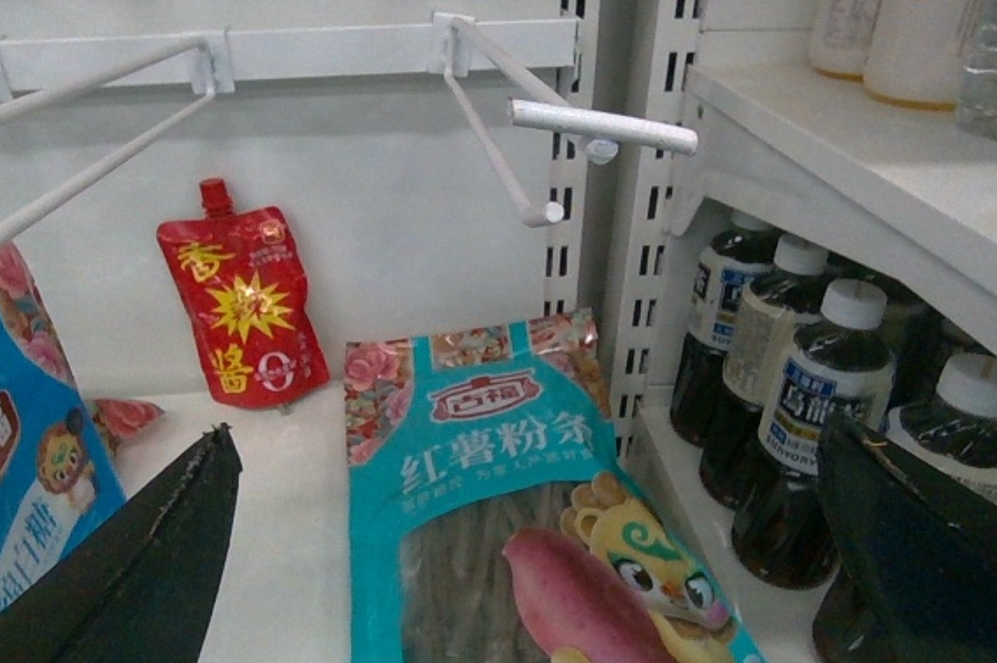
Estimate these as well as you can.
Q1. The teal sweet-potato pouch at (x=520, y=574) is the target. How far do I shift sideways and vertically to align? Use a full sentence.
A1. Before approaching the teal sweet-potato pouch at (x=520, y=574), the arm must first move 2.3 cm to the right and 22.7 cm down.

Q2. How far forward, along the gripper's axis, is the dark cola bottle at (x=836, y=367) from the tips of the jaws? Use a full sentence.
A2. The fingertips would draw even with the dark cola bottle at (x=836, y=367) after a forward move of 23.4 cm.

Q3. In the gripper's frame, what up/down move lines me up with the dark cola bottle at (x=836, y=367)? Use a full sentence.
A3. In the gripper frame, the vertical correction needed to align with the dark cola bottle at (x=836, y=367) is 15.5 cm down.

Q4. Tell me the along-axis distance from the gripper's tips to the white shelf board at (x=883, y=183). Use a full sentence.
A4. Ignoring sideways offset, the white shelf board at (x=883, y=183) is ahead of the fingertips along the tool axis by 19.4 cm.

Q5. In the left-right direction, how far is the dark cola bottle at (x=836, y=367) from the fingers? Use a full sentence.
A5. The left/right gap between the gripper fingers and the dark cola bottle at (x=836, y=367) measures 19.9 cm to the right.

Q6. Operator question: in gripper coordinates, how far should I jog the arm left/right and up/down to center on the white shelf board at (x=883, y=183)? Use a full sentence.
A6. In gripper coordinates, pointing the fingers straight at the white shelf board at (x=883, y=183) calls for a shift of 16.6 cm to the right and 3.3 cm down.

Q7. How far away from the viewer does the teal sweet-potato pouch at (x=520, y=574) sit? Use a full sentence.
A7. From the viewpoint of this photo, the teal sweet-potato pouch at (x=520, y=574) is 35.1 cm away.

